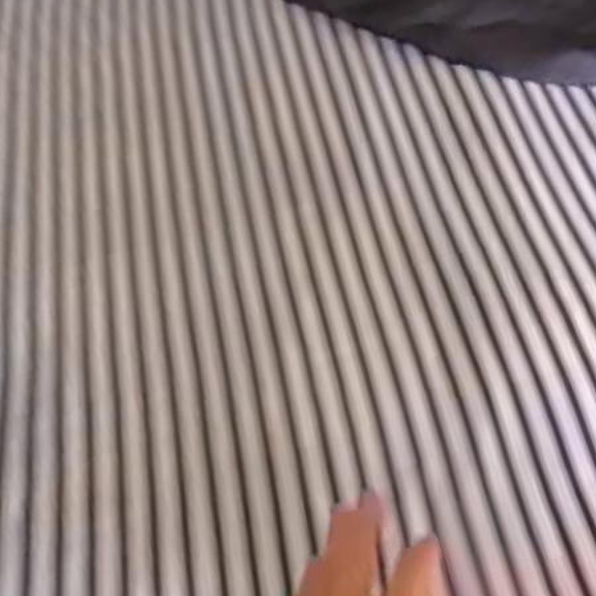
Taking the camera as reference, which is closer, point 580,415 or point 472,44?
point 580,415

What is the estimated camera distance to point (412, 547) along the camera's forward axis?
549 millimetres

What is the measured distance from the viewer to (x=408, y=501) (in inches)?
22.78

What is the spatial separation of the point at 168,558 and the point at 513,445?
23.1 centimetres

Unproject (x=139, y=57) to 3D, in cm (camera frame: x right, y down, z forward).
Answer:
(-15.5, -23.6, 82.7)

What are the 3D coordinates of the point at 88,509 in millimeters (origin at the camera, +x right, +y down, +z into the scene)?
(-132, 131, 600)

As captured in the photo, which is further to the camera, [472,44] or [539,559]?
[472,44]

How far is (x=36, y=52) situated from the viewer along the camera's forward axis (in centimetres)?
83.6

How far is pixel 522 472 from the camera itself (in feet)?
1.90

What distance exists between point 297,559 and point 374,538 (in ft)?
0.16

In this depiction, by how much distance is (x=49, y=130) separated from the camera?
0.79m

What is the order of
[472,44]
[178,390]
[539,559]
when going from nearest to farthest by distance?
[539,559]
[178,390]
[472,44]

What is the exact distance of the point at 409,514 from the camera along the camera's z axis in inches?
22.59

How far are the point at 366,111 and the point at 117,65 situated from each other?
251 mm

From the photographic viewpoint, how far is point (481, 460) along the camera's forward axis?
587 millimetres

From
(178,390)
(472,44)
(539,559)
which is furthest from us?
(472,44)

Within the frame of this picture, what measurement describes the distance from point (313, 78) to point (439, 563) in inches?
17.33

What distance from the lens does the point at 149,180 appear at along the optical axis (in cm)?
75.1

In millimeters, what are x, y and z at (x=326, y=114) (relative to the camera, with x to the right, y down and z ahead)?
(26, -168, 763)

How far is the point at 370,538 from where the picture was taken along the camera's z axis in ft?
1.81

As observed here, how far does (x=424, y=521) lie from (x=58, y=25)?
0.60 metres

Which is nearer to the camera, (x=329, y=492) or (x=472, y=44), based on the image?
(x=329, y=492)

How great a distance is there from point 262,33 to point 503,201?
30.8 cm
